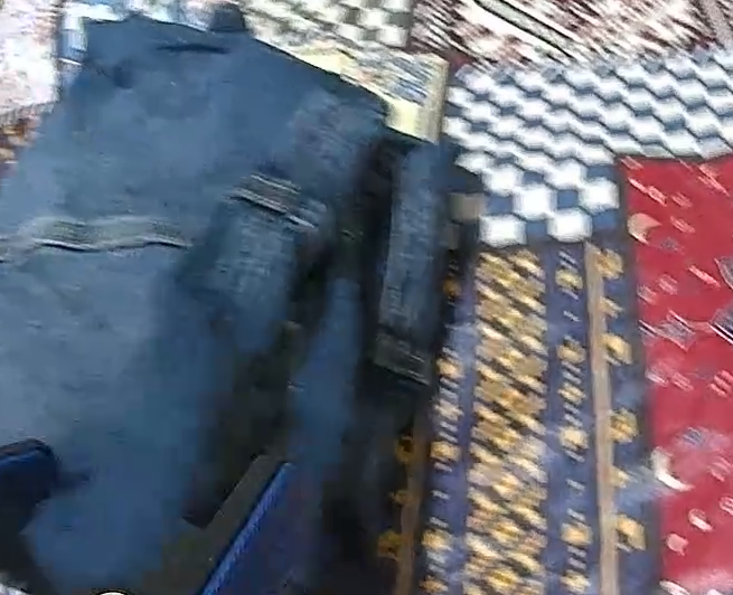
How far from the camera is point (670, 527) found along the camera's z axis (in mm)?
200

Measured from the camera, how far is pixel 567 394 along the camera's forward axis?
0.25 m

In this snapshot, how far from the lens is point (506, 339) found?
0.27 metres

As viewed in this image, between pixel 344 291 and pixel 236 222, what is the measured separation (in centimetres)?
4.5

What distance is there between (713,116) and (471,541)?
244 millimetres

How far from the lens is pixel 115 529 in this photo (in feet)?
0.64

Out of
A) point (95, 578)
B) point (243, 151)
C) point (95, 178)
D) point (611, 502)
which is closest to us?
point (95, 578)

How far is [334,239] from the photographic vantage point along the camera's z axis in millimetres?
247

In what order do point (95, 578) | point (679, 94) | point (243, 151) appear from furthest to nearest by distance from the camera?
point (679, 94) > point (243, 151) > point (95, 578)

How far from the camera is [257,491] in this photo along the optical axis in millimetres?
104

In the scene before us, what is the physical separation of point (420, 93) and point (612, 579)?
282mm

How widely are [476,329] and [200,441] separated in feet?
0.42

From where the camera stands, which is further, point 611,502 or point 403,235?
point 403,235

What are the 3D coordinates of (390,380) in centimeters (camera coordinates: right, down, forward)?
(0.8, 3.1, 25.7)

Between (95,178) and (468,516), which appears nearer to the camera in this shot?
(468,516)

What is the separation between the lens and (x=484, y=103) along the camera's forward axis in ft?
1.24

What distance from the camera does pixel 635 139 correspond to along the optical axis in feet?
1.06

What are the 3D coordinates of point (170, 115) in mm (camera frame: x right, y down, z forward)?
(-92, -80, 299)

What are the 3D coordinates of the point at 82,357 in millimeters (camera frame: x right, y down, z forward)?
(-106, 21, 239)

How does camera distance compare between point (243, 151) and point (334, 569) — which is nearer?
point (334, 569)

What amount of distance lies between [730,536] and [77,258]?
0.863 ft

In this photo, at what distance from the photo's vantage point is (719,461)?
8.05 inches

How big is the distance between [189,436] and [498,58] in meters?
0.30
